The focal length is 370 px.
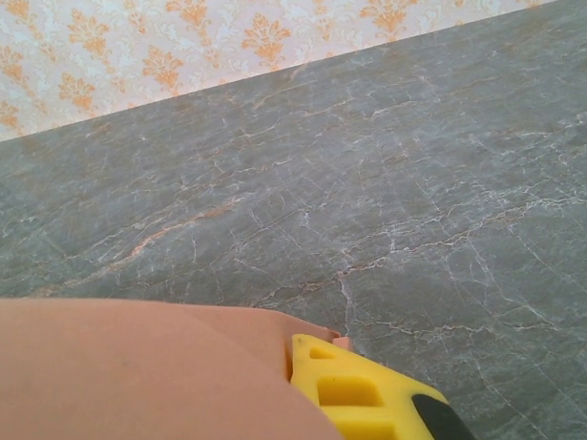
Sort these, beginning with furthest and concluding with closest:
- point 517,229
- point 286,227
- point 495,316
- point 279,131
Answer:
point 279,131 > point 286,227 > point 517,229 > point 495,316

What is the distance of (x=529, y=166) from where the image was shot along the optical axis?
22.2 cm

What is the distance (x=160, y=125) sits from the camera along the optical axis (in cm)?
43.4

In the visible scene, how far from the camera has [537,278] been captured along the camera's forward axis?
17.1 centimetres

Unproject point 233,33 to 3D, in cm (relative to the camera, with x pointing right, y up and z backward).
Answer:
(-7.1, 22.1, -43.7)

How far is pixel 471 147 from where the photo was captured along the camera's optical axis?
0.25 m

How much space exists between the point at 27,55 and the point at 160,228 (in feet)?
1.30

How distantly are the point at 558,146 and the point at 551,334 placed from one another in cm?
13.1

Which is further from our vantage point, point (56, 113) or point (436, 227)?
point (56, 113)

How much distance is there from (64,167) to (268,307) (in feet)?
1.16

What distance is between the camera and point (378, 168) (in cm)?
26.2

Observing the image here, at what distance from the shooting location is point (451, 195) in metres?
0.22

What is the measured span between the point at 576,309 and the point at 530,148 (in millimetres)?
116

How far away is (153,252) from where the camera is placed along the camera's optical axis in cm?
26.8

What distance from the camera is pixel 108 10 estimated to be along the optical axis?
1.429ft

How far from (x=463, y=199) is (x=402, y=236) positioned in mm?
45

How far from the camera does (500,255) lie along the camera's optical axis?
18.5cm

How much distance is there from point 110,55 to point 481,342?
519 millimetres

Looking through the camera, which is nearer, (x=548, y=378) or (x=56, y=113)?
(x=548, y=378)

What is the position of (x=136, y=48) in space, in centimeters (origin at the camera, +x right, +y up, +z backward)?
(-19.9, 21.7, -46.3)

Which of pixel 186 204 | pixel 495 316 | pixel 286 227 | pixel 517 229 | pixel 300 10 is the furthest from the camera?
pixel 300 10

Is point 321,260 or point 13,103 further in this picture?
point 13,103

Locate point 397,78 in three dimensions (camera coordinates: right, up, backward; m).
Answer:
(0.098, 0.134, -0.349)
